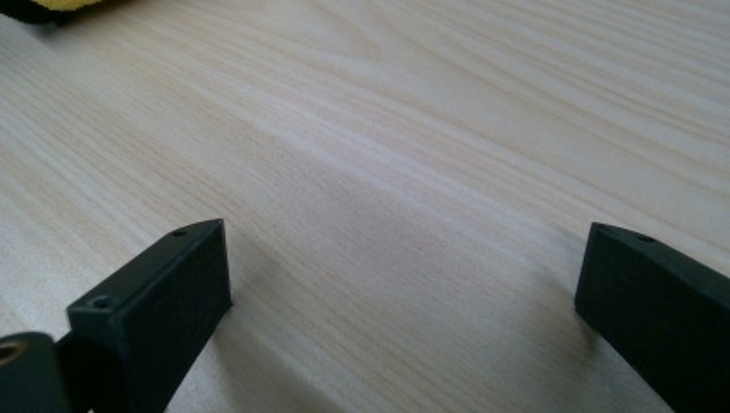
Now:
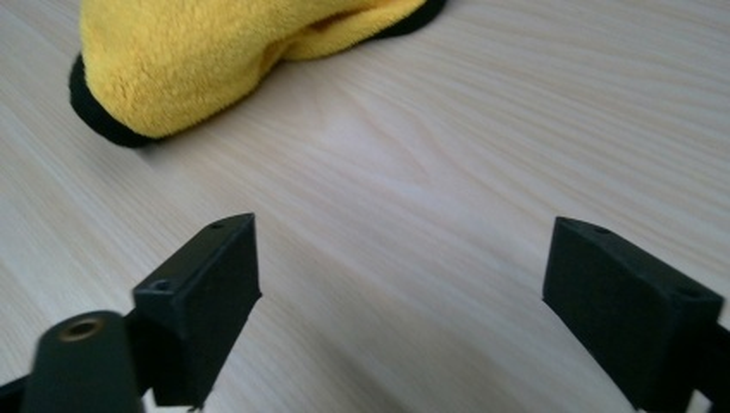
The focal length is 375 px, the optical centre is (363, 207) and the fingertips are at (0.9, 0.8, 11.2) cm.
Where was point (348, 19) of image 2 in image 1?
out of view
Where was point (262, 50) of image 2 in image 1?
out of view
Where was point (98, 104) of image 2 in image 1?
out of view
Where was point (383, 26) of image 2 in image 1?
out of view
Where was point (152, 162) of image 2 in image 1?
[52, 44]
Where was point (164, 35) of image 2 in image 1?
out of view
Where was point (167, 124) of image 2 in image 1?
[72, 0]
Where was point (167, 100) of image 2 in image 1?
out of view
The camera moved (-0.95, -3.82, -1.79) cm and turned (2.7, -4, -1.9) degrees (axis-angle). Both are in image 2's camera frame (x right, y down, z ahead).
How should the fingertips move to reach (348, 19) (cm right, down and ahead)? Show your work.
Match in image 1: out of view, so can't triangulate
Estimated depth ≈ 19.4 cm
Right of the camera = (x - centre x) * depth / focal length = (348 - 363) * 19.4 / 375 = -0.8 cm
Down from the camera = (y - centre y) * depth / focal length = (19 - 207) * 19.4 / 375 = -9.7 cm
From the fingertips = (right, down, depth) - fingertips = (-0.8, -9.7, 19.4) - (0.9, 0.8, 11.2) = (-1.7, -10.5, 8.2) cm
Between the fingers? no
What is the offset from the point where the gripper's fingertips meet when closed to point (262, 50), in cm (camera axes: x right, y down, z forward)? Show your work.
Match in image 1: out of view, so can't triangulate
Estimated depth ≈ 17.0 cm
Right of the camera = (x - centre x) * depth / focal length = (262 - 363) * 17.0 / 375 = -4.6 cm
Down from the camera = (y - centre y) * depth / focal length = (50 - 207) * 17.0 / 375 = -7.1 cm
From the fingertips = (right, down, depth) - fingertips = (-4.6, -7.1, 17.0) - (0.9, 0.8, 11.2) = (-5.5, -7.9, 5.8) cm
Between the fingers? no
